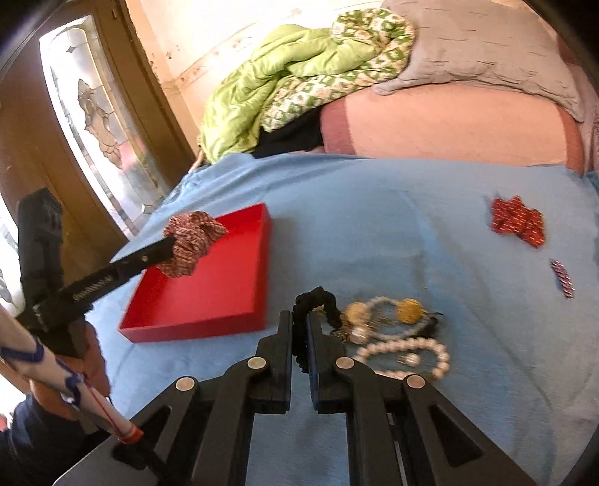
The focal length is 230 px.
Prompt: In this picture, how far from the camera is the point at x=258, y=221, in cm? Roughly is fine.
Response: 42 cm

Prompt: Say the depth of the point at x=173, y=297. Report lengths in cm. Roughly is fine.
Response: 34 cm

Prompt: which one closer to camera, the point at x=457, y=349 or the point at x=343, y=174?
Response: the point at x=457, y=349

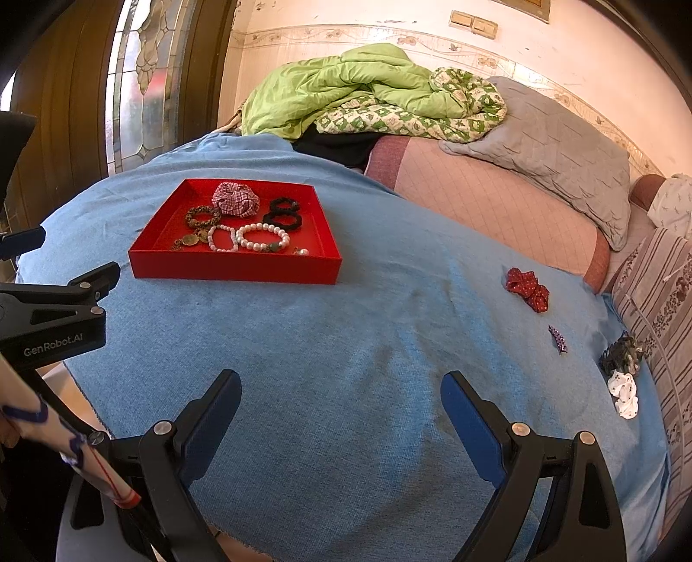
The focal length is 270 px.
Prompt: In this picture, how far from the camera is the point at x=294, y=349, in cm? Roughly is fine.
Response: 22 cm

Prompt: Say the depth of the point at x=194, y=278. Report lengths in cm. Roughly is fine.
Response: 26 cm

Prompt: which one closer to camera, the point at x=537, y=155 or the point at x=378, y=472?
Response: the point at x=378, y=472

